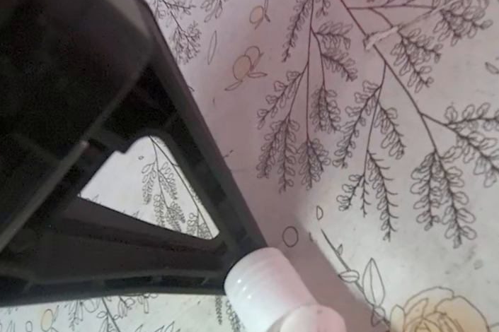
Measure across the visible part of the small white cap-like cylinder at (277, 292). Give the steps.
Real span ≈ 1.8 cm
Opposite edges: (239, 318), (300, 278)
Span in the image = √((300 − 239)² + (318 − 278)²) = 73 px
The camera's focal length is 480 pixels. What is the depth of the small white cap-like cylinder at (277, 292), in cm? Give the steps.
Depth = focal length × real span / span in the image = 480 × 1.8 / 73 = 11.8 cm
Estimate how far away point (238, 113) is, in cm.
17.1
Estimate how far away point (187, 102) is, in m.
0.10
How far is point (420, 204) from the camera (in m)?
0.13
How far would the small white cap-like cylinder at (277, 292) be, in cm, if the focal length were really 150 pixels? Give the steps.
Depth = focal length × real span / span in the image = 150 × 1.8 / 73 = 3.7 cm
